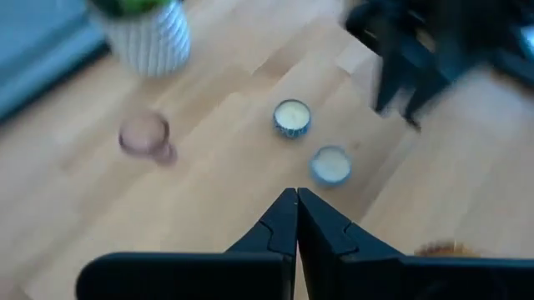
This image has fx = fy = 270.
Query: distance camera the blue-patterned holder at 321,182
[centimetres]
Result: 40.8 centimetres.
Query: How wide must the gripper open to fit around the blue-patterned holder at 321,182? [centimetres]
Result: 6.5 centimetres.
